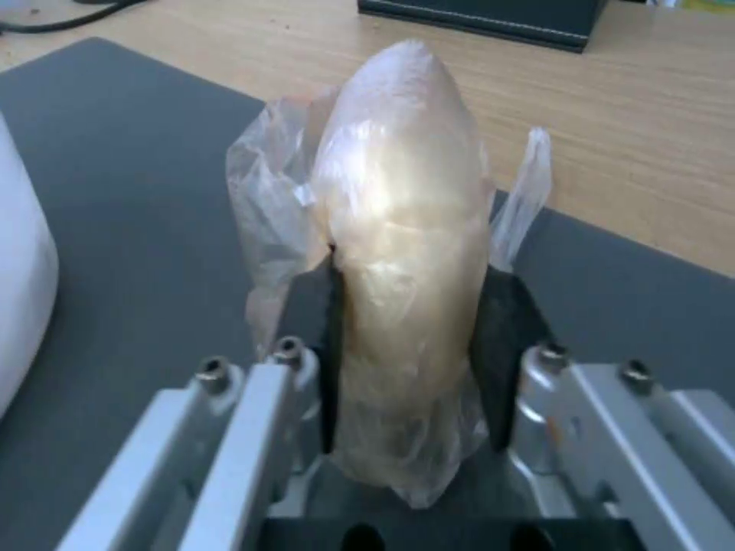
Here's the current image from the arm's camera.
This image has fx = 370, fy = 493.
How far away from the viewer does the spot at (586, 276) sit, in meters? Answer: ~0.150 meters
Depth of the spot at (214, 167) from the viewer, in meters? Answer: ~0.207 meters
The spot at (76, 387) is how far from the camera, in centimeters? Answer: ~13.2 centimeters
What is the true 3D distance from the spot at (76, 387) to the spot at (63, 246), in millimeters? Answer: ~73 millimeters
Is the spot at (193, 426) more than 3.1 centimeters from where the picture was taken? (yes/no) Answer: yes
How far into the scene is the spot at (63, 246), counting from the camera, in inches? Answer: ~7.0 inches
